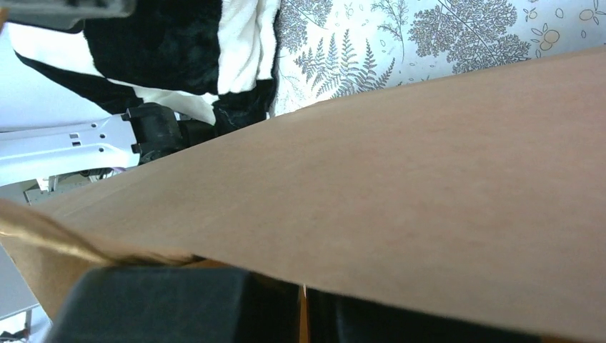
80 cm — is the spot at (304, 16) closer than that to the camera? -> yes
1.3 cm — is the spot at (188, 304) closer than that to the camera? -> no
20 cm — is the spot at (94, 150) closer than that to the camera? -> no
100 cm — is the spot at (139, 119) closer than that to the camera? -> yes
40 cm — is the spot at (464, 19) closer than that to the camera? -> yes
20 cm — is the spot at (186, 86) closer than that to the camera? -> no
